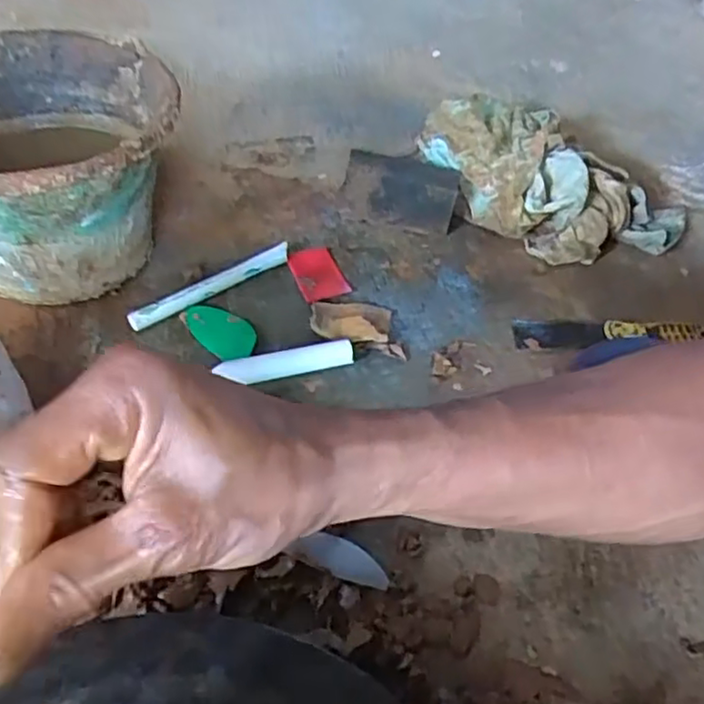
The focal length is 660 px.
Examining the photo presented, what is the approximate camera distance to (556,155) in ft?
2.308

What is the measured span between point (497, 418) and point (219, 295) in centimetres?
40.7

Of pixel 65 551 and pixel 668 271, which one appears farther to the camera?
pixel 668 271

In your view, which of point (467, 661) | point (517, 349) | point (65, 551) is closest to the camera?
point (65, 551)

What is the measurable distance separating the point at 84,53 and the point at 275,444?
55.6cm

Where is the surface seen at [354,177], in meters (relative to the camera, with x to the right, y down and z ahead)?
(0.002, -0.180, 0.687)

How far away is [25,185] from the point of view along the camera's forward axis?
473mm

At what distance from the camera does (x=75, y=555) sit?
0.660 ft

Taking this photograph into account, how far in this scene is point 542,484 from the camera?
26.4cm

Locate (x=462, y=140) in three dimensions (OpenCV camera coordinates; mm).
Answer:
(121, -231, 725)

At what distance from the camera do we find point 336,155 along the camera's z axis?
79.9cm

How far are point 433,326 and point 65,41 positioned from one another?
17.23 inches

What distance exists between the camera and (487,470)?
0.259 metres

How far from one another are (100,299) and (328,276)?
21.6 centimetres

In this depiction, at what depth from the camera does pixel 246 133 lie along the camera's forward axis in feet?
2.748

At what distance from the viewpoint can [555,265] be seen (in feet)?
2.248

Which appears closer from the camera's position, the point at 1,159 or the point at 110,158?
the point at 110,158

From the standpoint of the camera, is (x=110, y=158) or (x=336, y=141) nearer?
(x=110, y=158)

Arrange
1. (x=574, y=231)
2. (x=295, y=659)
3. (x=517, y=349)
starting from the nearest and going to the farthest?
(x=295, y=659) < (x=517, y=349) < (x=574, y=231)

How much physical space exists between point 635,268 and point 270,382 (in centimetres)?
39.2

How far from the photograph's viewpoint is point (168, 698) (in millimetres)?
316

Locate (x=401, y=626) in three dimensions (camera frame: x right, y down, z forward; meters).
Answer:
(0.032, 0.178, 0.430)

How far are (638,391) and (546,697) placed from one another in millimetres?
229
